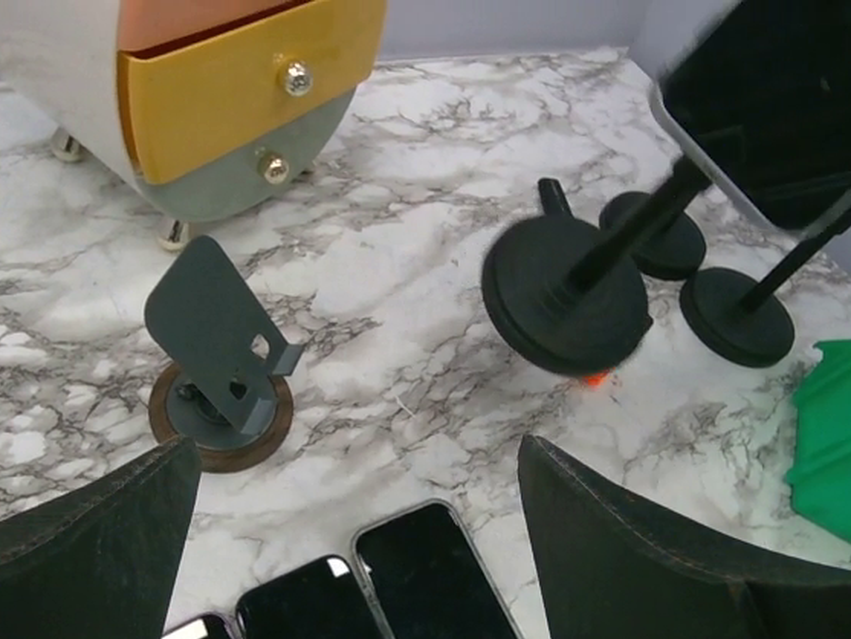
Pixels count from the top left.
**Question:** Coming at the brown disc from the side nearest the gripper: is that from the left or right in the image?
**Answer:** right

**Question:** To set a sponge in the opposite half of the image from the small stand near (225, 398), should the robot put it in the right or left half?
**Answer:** right

